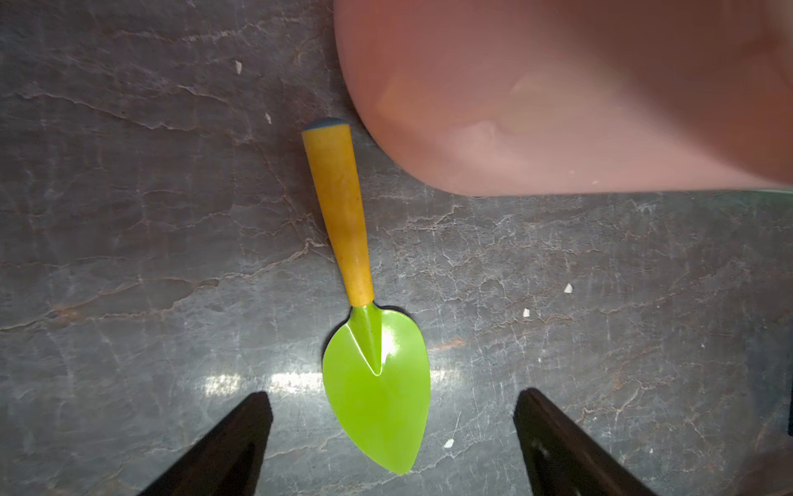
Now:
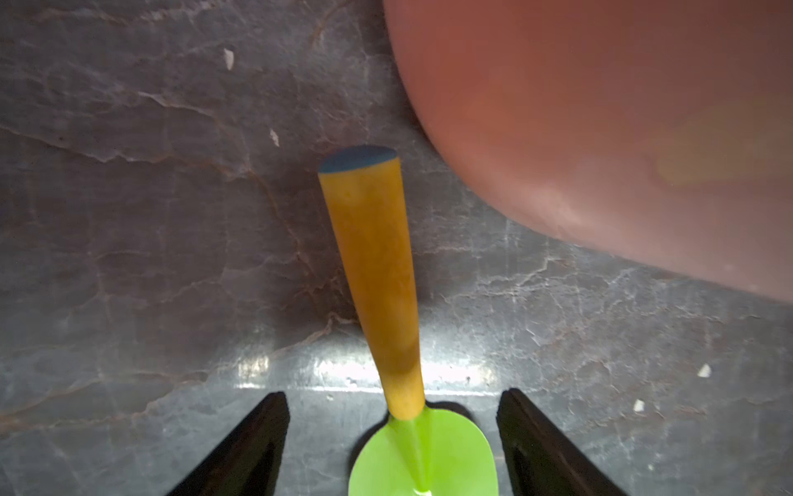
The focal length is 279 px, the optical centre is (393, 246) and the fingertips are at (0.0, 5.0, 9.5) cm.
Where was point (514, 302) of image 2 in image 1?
[434, 235]
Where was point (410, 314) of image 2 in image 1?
[360, 224]
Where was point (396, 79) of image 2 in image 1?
[347, 85]
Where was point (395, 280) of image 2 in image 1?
[349, 199]
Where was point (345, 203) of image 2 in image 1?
[318, 147]
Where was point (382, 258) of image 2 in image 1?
[341, 182]
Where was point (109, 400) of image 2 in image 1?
[145, 299]
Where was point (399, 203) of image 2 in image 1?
[350, 151]
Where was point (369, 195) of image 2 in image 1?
[332, 142]
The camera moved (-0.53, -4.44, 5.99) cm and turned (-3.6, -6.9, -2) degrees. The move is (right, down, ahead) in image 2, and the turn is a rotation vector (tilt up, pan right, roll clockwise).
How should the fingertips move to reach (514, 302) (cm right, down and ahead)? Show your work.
Same point in image 1: (434, 235)
Lens distortion: small
Corrected for the turn = (434, 235) rotated by (3.6, 6.9, 2) degrees = (470, 219)
Parallax in y = 219 - 302 = -83 px
Pixels from centre = 219 - 246 = -27 px
Depth = (focal length · move down - pixels from centre · move ahead) / parallax = (279 · (-4.44) - (-27) · 5.99) / (-83) = (-1238.76 - (-161.73)) / (-83) = -1077.03 / (-83) = 13.0 cm
Right of the camera = (x - centre x) · depth / focal length = (514 - 393) · 13.0 / 279 = 5.6 cm
Down from the camera = (y - centre y) · depth / focal length = (302 - 246) · 13.0 / 279 = 2.6 cm
From the fingertips = (right, down, depth) - fingertips = (5.6, 2.6, 13.0) - (0.0, 5.0, 9.5) = (5.6, -2.4, 3.5) cm
If I closed now, would that point be between the fingertips? no
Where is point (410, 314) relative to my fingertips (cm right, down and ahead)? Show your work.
Same point in image 1: (360, 224)
Lens distortion: small
Corrected for the turn = (360, 224) rotated by (3.6, 6.9, 2) degrees = (395, 206)
Parallax in y = 206 - 314 = -108 px
Pixels from centre = 206 - 246 = -40 px
Depth = (focal length · move down - pixels from centre · move ahead) / parallax = (279 · (-4.44) - (-40) · 5.99) / (-108) = (-1238.76 - (-239.6)) / (-108) = -999.16 / (-108) = 9.3 cm
Right of the camera ≈ 0.6 cm
Down from the camera ≈ 2.1 cm
From the fingertips = (right, down, depth) - fingertips = (0.6, 2.1, 9.3) - (0.0, 5.0, 9.5) = (0.6, -2.9, -0.2) cm
If I closed now, would that point be between the fingertips? no
